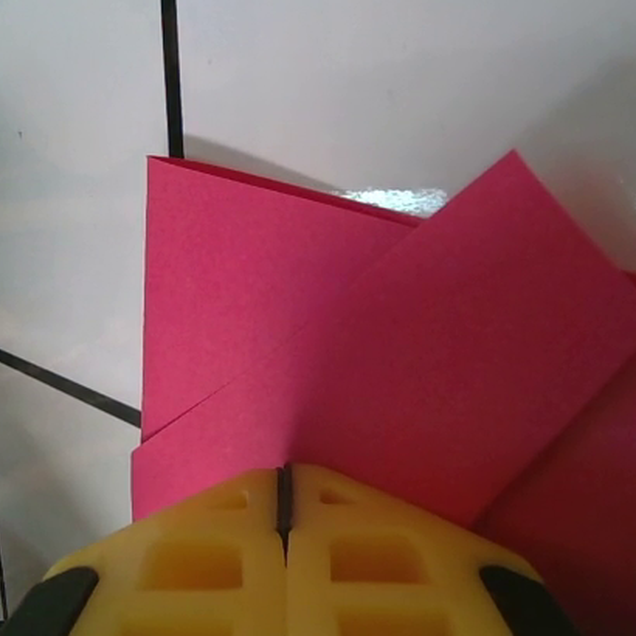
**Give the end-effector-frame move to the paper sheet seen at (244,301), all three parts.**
left: 0.2 inches / up: 1.1 inches / forward: 0.4 inches

